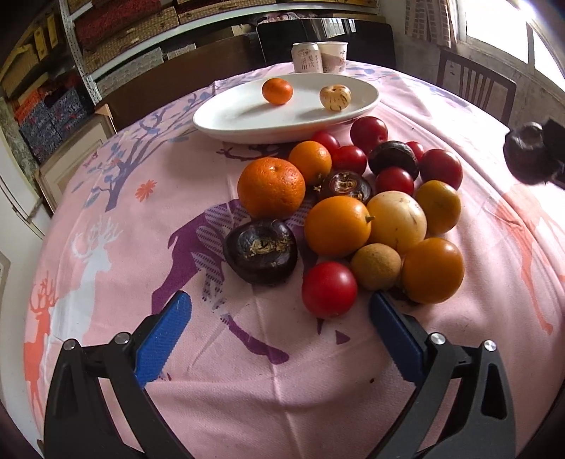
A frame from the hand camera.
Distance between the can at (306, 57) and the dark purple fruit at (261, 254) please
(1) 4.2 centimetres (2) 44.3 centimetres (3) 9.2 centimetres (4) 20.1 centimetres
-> 2
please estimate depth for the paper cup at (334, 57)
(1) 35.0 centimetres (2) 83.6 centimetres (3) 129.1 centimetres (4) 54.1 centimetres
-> 1
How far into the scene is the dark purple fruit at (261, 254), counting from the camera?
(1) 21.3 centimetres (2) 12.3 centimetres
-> 2
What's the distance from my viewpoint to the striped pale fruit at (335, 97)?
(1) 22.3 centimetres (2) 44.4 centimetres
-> 1
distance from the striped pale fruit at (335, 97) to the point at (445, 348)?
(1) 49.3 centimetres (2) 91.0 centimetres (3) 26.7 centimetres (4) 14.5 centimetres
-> 3
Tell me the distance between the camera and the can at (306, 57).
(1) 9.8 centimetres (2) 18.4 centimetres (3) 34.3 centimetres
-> 3
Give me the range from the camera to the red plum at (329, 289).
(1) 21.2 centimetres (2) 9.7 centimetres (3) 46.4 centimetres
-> 2
